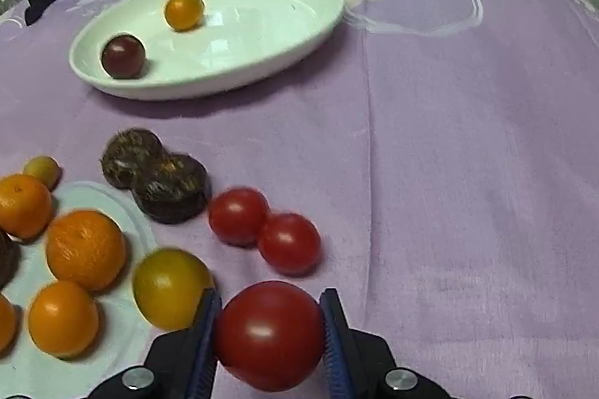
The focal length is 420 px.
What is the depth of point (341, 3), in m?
0.318
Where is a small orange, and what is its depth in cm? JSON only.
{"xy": [64, 315], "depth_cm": 16.9}
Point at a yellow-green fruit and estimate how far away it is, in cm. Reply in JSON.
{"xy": [172, 279], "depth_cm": 17.0}
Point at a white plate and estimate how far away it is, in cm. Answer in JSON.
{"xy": [266, 15], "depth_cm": 38.5}
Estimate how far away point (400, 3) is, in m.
0.360
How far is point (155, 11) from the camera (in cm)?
42.1
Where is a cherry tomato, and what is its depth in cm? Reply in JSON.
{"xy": [269, 333], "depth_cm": 10.0}
